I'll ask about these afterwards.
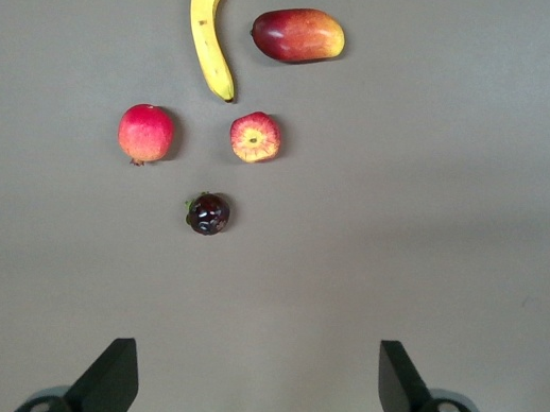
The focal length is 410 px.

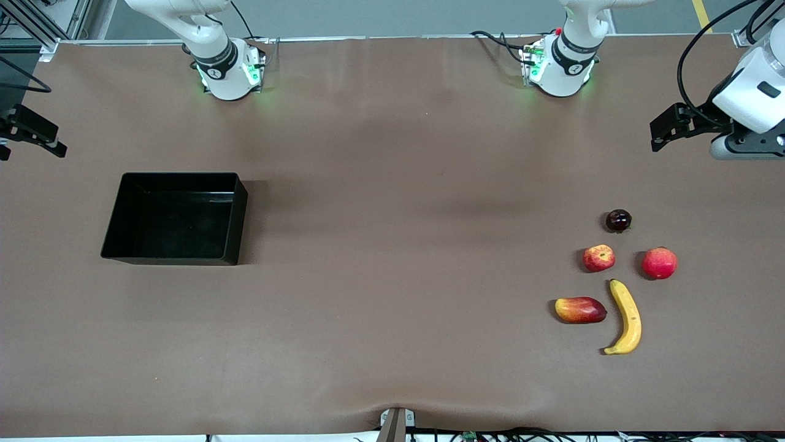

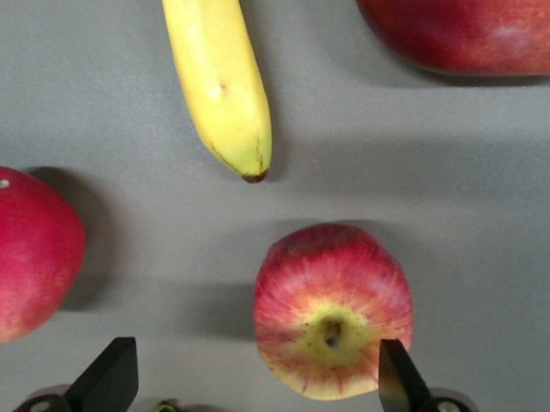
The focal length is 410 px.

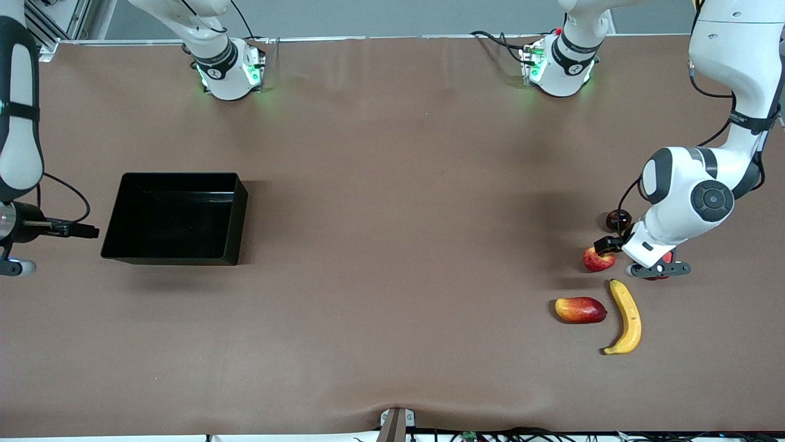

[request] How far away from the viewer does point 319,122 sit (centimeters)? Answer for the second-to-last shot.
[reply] 20.4 centimeters
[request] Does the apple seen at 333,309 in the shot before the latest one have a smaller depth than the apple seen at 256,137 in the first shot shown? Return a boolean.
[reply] true
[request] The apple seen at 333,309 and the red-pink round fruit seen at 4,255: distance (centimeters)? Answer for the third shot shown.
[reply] 13.2 centimeters
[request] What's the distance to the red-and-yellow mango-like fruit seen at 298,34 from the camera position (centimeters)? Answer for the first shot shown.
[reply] 52.3 centimeters
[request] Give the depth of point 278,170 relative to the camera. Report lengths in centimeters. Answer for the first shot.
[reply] 61.6 centimeters
